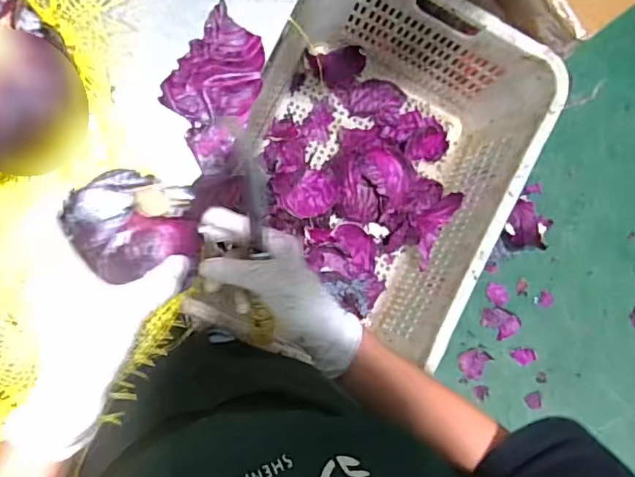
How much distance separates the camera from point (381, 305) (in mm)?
1037

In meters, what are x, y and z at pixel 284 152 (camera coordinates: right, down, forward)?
(-0.061, -0.158, 1.008)

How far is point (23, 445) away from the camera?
0.317 metres

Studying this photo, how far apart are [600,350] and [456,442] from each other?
110.8cm

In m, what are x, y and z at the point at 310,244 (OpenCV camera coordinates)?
(-0.014, 0.012, 0.990)

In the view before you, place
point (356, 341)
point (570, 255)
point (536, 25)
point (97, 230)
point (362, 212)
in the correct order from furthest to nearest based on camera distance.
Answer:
point (570, 255) → point (362, 212) → point (536, 25) → point (356, 341) → point (97, 230)

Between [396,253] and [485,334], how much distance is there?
0.436 metres

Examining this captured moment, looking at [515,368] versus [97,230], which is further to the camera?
[515,368]

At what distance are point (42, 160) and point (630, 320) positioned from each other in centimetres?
135.4

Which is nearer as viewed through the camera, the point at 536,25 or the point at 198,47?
the point at 198,47

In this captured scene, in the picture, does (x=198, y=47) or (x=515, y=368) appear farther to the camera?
(x=515, y=368)

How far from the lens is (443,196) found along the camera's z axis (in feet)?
3.229

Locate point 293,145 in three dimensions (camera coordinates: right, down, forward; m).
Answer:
(-0.046, -0.173, 1.017)

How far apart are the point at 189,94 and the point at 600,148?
3.882 ft

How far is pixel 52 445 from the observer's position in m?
0.322

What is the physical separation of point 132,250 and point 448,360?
45.01 inches

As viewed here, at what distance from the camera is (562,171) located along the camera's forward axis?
4.482 feet

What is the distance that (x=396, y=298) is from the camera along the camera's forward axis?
1004 mm

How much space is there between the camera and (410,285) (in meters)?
0.977

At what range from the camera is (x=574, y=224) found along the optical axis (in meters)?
1.356

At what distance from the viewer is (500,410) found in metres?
1.330

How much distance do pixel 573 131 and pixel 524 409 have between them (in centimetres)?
68.7

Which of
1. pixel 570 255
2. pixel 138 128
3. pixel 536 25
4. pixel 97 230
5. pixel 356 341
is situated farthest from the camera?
pixel 570 255
